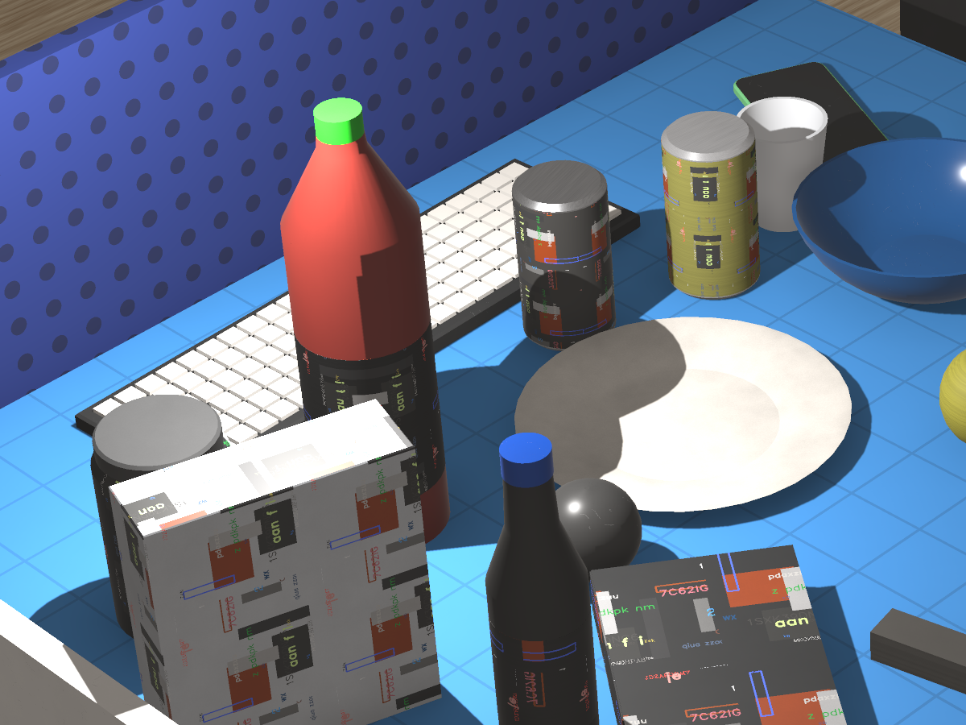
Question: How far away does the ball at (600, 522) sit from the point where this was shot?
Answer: 2.23 metres.

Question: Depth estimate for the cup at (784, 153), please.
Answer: Its depth is about 2.55 metres.

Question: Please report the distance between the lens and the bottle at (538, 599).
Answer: I'd estimate 2.02 metres.

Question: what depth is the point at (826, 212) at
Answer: Maybe 2.56 metres.

